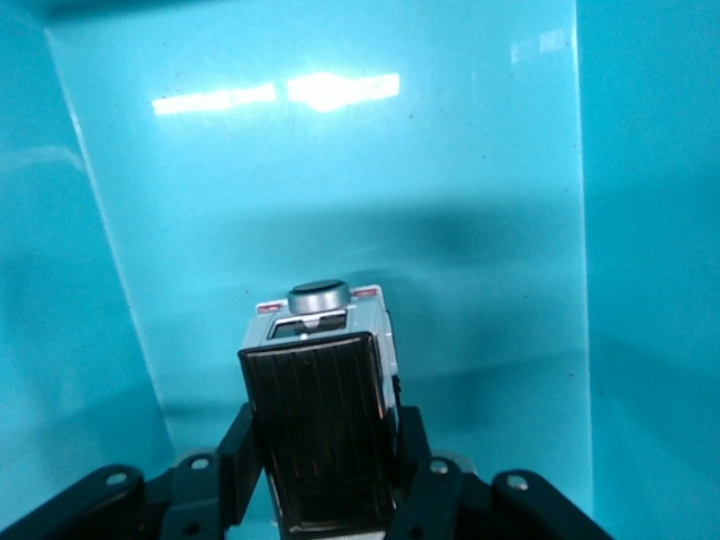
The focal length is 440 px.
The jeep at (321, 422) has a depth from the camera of 143 millimeters.
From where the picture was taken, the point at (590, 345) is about 216 millimeters away.
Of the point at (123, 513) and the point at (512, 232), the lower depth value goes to the point at (123, 513).
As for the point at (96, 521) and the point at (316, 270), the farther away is the point at (316, 270).
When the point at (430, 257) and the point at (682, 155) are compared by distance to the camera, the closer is the point at (682, 155).
